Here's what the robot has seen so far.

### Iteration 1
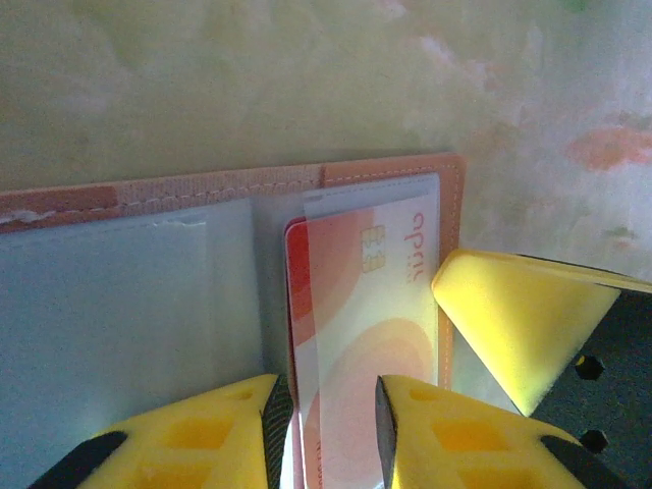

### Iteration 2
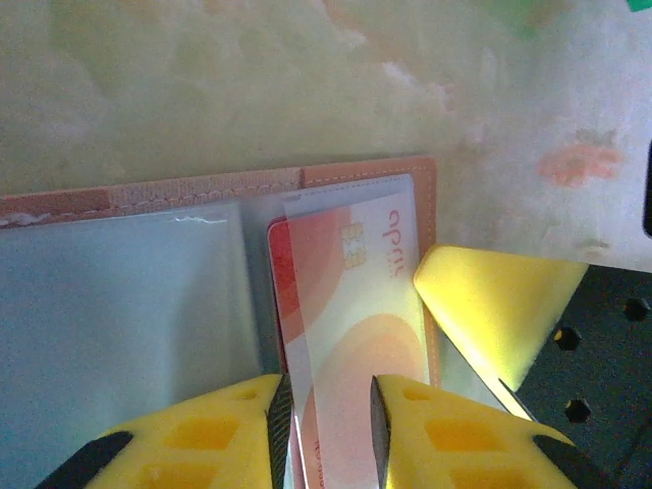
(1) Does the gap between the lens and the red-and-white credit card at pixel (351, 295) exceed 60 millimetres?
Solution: Yes
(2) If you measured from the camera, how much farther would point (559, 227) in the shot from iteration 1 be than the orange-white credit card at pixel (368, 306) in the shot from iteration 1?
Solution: 86 millimetres
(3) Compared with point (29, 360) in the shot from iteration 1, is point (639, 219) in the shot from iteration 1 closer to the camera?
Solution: No
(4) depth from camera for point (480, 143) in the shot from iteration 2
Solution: 162 millimetres
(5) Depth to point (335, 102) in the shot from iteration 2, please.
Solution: 108 millimetres
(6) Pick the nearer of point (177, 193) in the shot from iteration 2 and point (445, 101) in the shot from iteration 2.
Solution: Point (177, 193) in the shot from iteration 2
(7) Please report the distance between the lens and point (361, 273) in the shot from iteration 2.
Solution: 115 millimetres
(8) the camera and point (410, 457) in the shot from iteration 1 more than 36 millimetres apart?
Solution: Yes
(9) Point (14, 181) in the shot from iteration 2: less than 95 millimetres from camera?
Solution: Yes
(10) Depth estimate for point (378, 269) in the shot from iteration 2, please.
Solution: 121 millimetres
